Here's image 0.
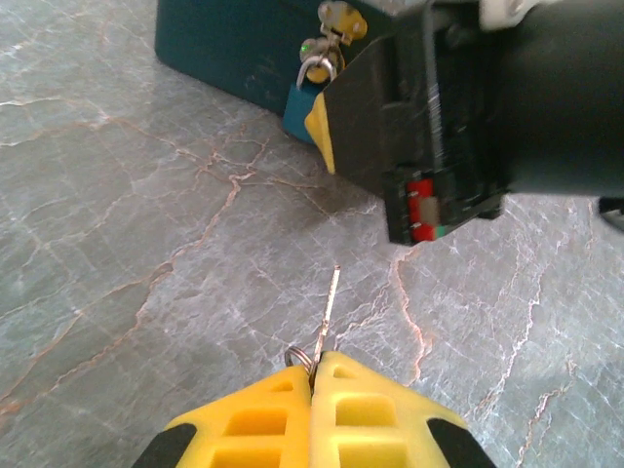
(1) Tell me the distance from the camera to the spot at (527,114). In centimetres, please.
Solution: About 10 cm
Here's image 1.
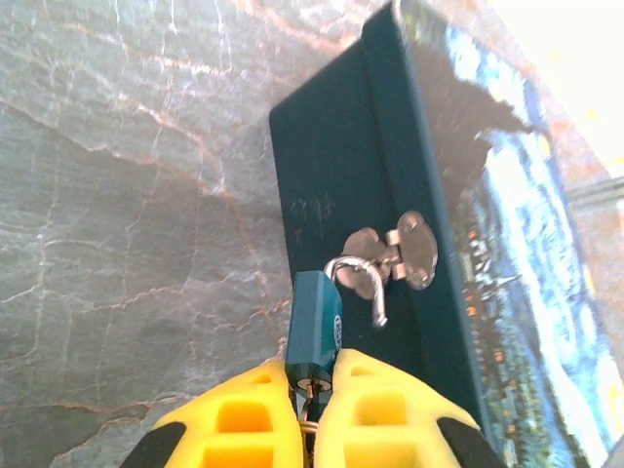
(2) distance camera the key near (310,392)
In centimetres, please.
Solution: About 9 cm
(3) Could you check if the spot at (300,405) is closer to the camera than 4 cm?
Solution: No
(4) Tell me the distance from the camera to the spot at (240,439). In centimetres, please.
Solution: About 6 cm
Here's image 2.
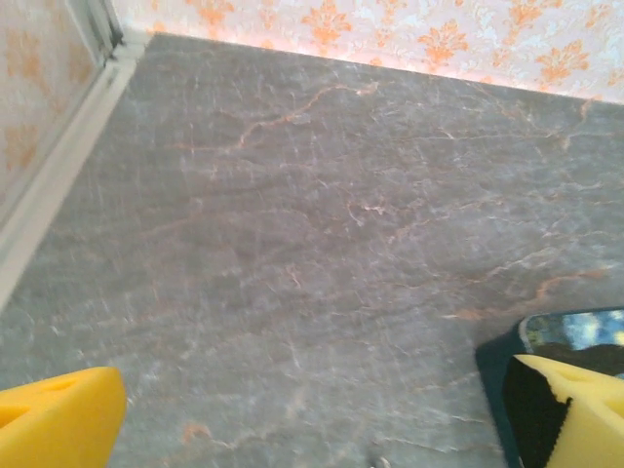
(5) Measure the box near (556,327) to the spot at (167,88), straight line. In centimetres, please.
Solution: About 44 cm
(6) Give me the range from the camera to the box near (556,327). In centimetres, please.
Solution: About 25 cm
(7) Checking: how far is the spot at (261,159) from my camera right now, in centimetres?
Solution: About 40 cm
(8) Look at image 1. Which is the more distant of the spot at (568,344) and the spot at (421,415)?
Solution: The spot at (568,344)
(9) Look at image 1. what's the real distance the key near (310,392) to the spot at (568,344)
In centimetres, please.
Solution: About 12 cm
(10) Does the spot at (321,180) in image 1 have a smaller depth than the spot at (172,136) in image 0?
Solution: Yes
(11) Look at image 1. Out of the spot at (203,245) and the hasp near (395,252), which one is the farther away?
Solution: The spot at (203,245)
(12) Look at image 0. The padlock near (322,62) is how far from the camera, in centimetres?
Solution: About 18 cm
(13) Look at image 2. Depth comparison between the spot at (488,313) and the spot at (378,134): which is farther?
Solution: The spot at (378,134)
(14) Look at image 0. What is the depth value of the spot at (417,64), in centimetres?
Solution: About 10 cm
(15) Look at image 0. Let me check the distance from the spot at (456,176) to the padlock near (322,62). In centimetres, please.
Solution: About 10 cm
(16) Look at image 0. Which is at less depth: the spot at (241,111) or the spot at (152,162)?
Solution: The spot at (152,162)
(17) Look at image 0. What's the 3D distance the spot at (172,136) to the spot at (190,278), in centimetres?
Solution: About 7 cm
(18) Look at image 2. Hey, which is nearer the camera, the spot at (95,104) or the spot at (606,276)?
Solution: The spot at (606,276)
